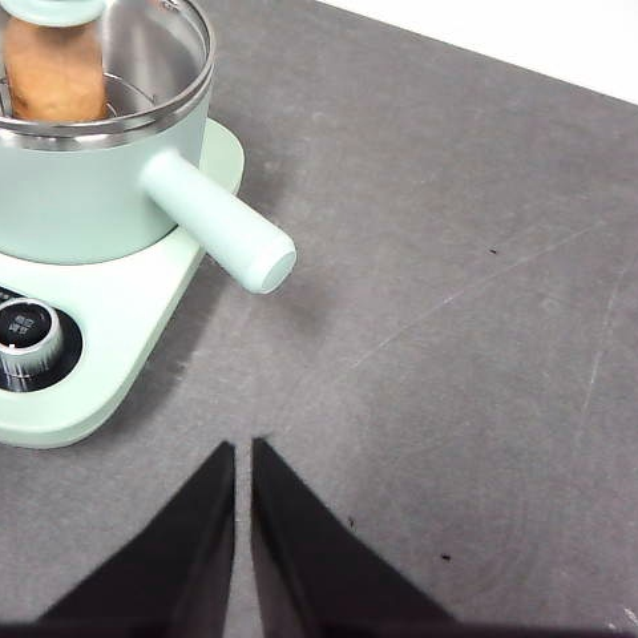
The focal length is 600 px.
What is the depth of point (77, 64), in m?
0.300
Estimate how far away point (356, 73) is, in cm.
58.1
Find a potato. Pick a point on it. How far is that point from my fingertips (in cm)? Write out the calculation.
Where the fingertips would meet: at (245, 460), depth: about 12.3 cm
Potato: at (53, 69), depth: about 29.6 cm
Ahead = object depth - fingertip depth = 29.6 - 12.3 = 17.3 cm
Right of the fingertips: about -9.3 cm
Down from the fingertips: about -15.1 cm
Total distance = sqrt(ahead^2 + right^2 + down^2) = sqrt(17.3^2 + (-9.3)^2 + (-15.1)^2) = 24.8 cm
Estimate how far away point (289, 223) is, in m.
0.452
